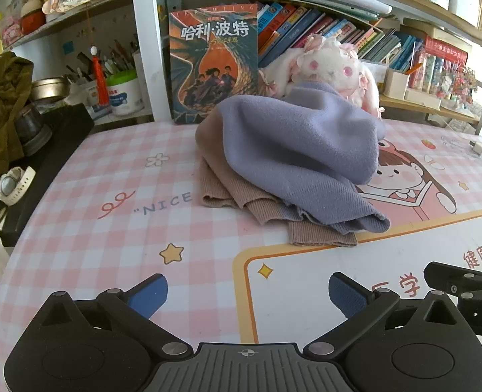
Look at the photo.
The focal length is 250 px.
Going by depth from the camera, is the purple garment @ x=299, y=150 the nearer one relative to the point at x=48, y=143? yes
dist the point at x=406, y=69 to the point at x=286, y=151 (cm)? Round it. 51
Do you think the point at x=381, y=85 or the point at x=413, y=281 is closer to the camera? point at x=413, y=281
Which is further into the scene, the point at x=406, y=69 or the point at x=458, y=195? point at x=406, y=69
Seen from the camera, which is farther off, the point at x=51, y=200 or the point at x=286, y=151? point at x=51, y=200
